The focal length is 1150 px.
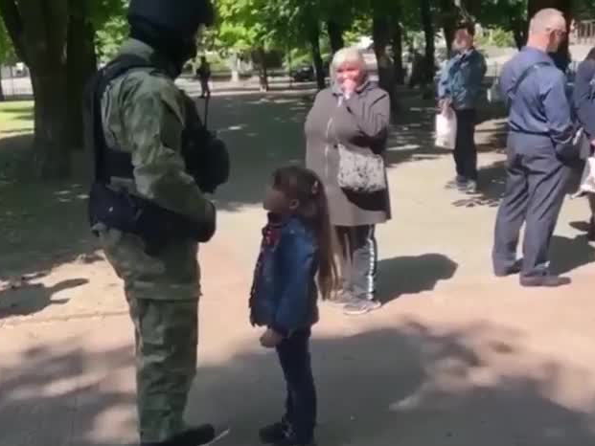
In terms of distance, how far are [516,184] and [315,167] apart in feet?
4.90

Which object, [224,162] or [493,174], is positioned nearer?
[224,162]

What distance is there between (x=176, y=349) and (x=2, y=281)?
4.78m

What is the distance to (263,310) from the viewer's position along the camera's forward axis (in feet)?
15.6

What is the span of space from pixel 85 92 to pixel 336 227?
290 cm

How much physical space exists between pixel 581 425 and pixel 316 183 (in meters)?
1.64

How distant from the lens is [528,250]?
7688 mm

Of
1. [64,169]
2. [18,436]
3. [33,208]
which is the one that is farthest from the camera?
[64,169]

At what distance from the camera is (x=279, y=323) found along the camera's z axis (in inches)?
184

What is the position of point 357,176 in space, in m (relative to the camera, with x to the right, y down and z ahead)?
(0.37, -0.29, 7.14)

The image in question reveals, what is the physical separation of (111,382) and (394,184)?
26.4 feet

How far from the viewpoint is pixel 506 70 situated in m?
7.80

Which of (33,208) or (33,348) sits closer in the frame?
(33,348)

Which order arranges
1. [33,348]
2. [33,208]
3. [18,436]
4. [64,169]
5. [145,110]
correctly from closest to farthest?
[145,110] < [18,436] < [33,348] < [33,208] < [64,169]

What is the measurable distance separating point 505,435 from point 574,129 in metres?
3.05

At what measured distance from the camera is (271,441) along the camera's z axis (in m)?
4.99

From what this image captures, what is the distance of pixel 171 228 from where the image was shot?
14.1 ft

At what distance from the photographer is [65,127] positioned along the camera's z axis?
16529mm

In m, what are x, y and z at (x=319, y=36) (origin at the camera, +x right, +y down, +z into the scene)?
(0.75, -6.37, 39.32)

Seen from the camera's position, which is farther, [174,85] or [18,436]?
[18,436]

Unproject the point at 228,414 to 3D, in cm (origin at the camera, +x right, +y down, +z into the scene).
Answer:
(-33, 91, 546)

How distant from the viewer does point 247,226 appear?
10990 millimetres

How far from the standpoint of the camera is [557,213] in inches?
304
